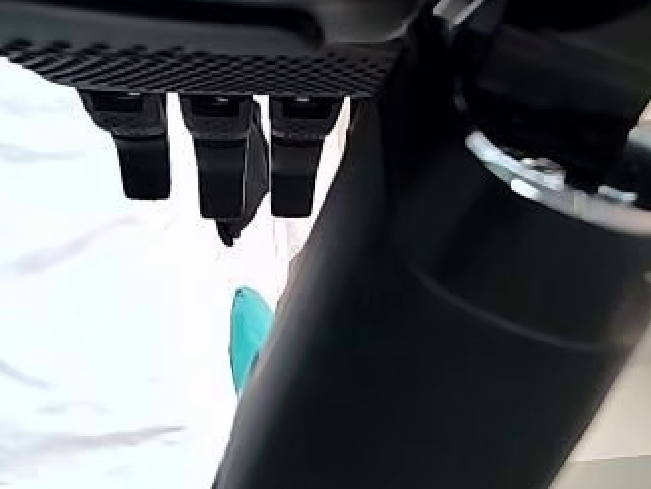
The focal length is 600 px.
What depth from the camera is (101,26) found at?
0.063 metres

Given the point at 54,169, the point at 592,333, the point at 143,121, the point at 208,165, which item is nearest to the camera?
the point at 592,333

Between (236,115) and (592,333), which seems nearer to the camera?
(592,333)

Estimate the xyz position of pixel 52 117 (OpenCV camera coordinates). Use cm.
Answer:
(-25.7, -11.9, 53.7)

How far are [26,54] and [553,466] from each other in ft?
0.262

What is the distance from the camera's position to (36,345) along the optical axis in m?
0.602

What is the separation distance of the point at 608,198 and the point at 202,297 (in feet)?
2.062

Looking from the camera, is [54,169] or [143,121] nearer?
[143,121]

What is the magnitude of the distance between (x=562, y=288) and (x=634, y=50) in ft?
0.081

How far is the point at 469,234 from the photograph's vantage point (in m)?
0.062

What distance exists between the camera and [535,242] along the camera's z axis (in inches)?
2.41

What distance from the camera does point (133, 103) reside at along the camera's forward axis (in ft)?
0.370

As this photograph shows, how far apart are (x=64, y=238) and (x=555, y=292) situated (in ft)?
1.907

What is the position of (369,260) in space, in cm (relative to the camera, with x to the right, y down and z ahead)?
(0.5, 0.2, 6.7)

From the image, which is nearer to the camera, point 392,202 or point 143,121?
point 392,202

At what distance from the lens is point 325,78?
79 millimetres

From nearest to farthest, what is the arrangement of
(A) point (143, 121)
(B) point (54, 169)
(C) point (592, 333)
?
(C) point (592, 333)
(A) point (143, 121)
(B) point (54, 169)

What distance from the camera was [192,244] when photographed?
64.1 cm

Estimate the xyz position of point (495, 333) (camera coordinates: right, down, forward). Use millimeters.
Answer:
(17, 9, 65)

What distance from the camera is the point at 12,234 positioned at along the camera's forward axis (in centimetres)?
55.4

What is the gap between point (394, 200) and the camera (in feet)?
0.213

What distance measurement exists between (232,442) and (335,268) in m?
0.033

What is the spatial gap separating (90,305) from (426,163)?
23.68 inches
